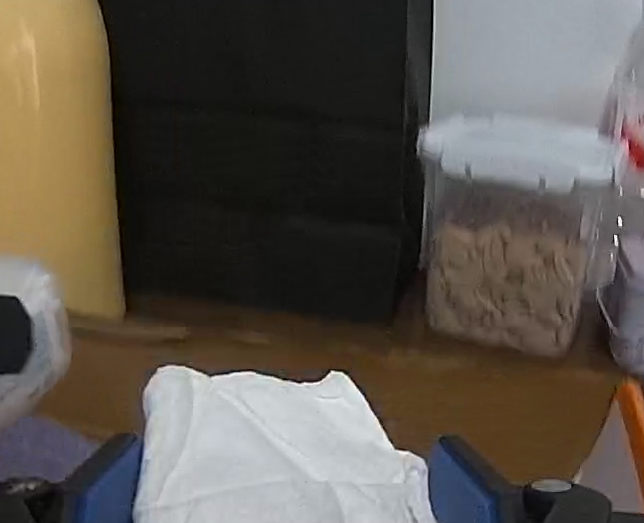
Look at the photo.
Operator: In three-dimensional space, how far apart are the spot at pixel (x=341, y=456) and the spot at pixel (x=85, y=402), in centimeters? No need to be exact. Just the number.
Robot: 24
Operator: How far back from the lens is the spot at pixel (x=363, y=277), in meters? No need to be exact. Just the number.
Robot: 0.48
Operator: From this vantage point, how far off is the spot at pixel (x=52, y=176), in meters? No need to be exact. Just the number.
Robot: 0.39
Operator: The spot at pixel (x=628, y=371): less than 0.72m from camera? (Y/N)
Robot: Y
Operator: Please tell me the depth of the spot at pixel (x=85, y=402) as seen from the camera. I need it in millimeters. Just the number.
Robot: 335
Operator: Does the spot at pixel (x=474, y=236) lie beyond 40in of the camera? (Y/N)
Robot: N
